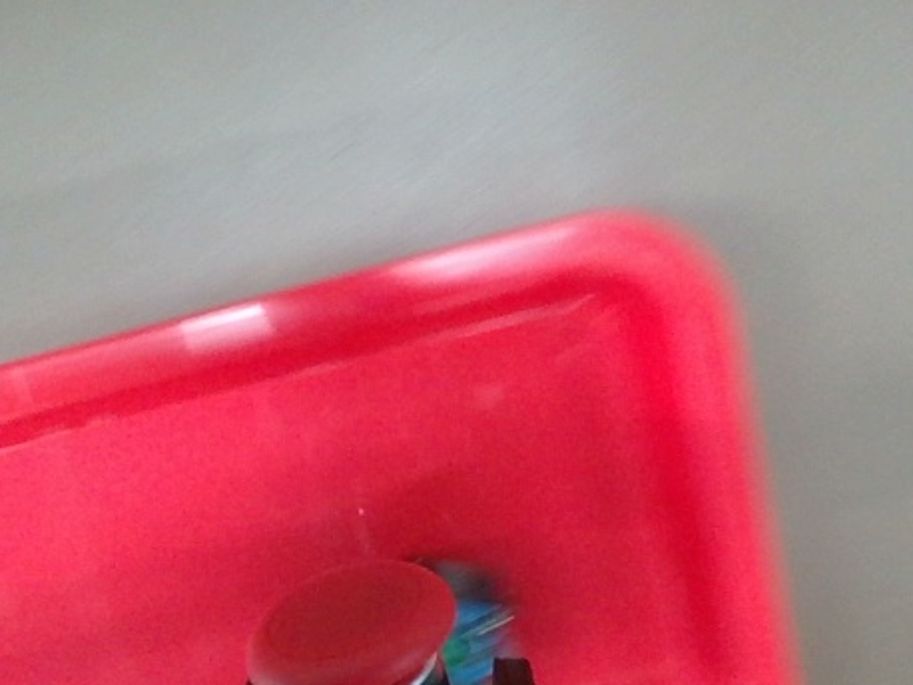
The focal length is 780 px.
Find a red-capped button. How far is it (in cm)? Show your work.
Position in the image: (359, 630)
Endpoints: (249, 670), (453, 602)
Size in the image = sqrt((453 - 249)**2 + (670 - 602)**2) = 215 px
Physical size ~ 3.9 cm
Depth = focal length * physical size / size in the image = 780 * 3.9 / 215 = 14.1 cm
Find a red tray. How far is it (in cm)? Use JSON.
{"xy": [52, 540], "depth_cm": 22.8}
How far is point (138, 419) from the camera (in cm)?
22.2
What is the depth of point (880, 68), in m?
0.220
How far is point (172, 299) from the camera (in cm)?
21.7
